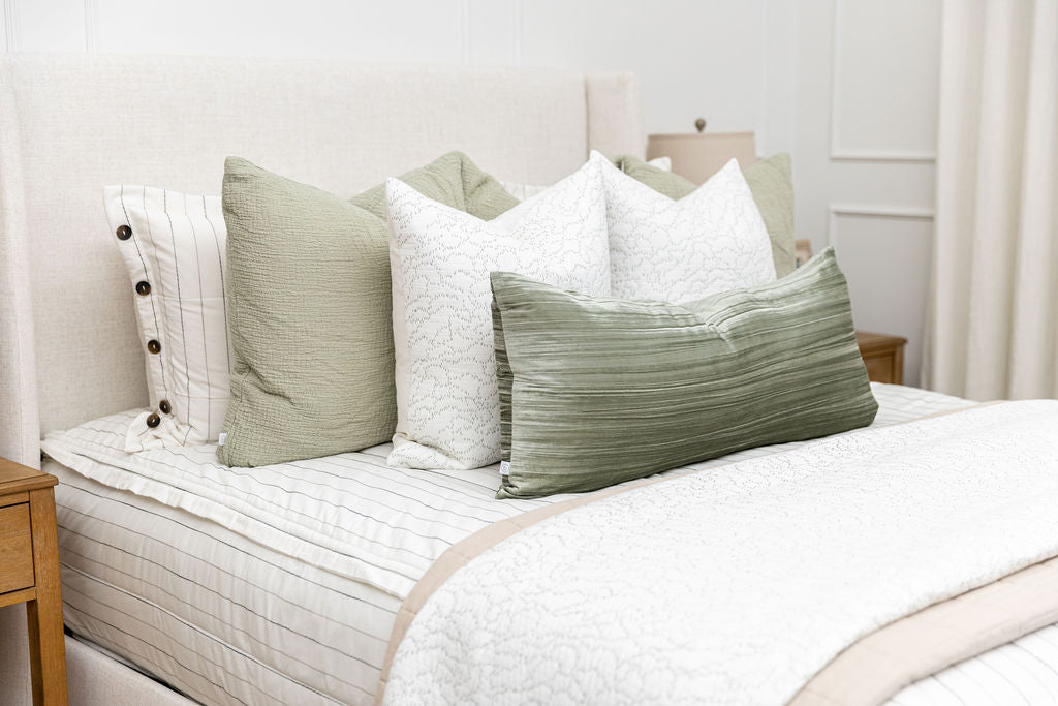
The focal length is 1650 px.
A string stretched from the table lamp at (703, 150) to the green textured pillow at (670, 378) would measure 6ft.
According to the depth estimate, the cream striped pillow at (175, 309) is 11ft from the camera.
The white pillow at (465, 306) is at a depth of 10ft.
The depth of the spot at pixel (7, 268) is 11ft.
